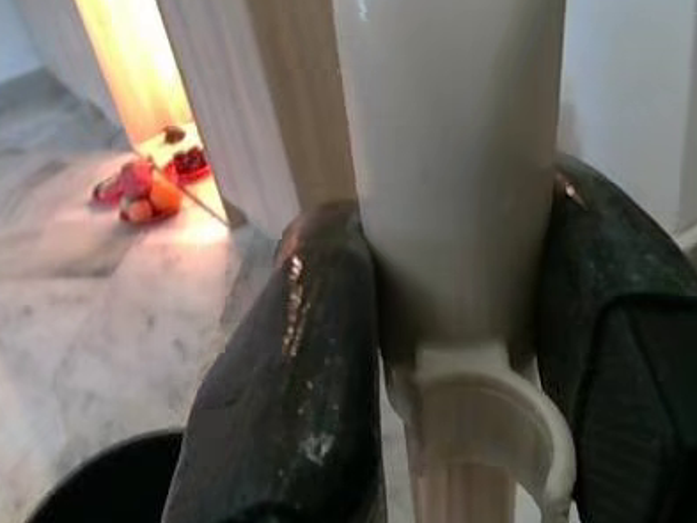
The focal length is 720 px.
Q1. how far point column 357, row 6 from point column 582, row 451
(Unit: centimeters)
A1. 4.7 cm

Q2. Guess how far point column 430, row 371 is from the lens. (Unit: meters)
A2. 0.078 m

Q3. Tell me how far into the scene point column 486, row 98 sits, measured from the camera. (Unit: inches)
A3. 2.6 in

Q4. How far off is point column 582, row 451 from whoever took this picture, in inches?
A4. 2.7 in

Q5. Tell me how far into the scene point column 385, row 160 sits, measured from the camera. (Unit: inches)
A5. 2.9 in

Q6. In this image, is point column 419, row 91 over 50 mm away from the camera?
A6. Yep

